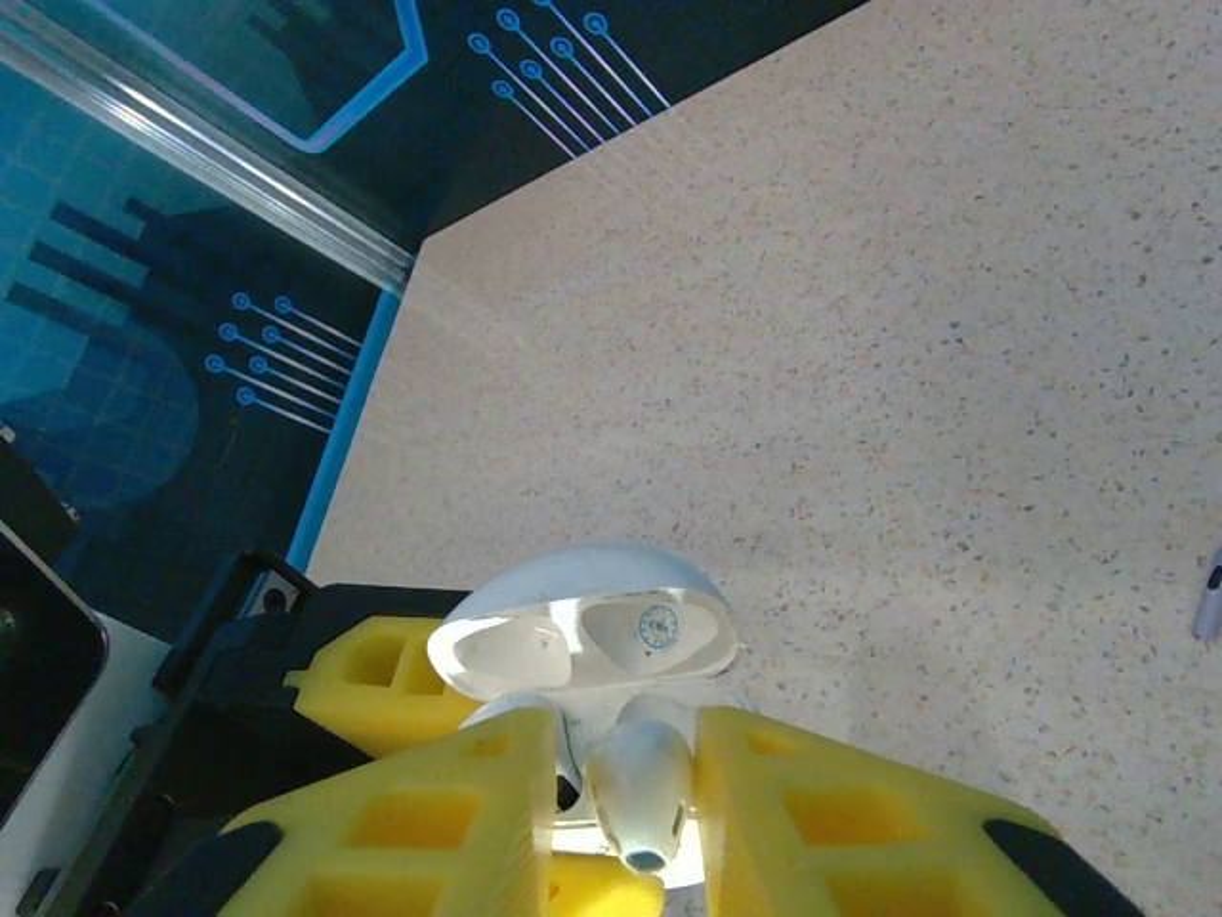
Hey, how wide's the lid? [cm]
2.1 cm
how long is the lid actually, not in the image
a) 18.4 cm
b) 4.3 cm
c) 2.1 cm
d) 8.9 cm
b
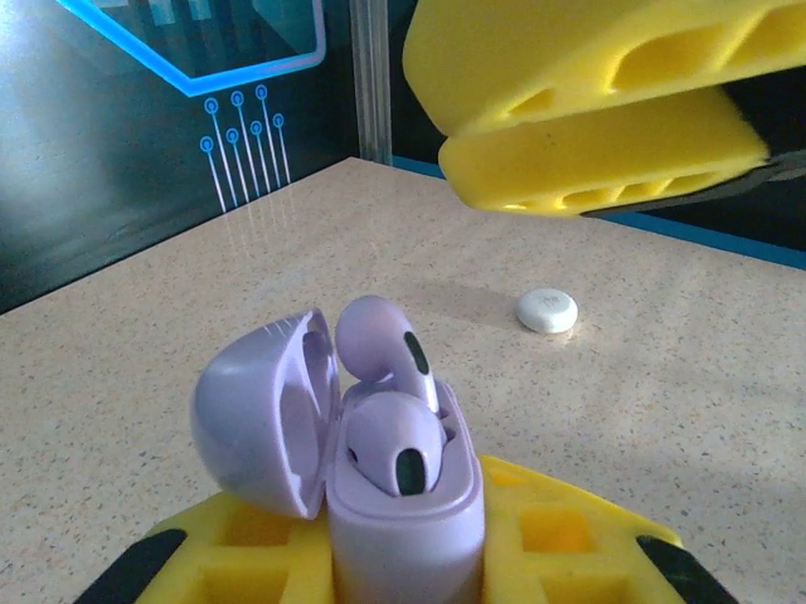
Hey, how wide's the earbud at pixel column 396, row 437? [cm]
1.2 cm
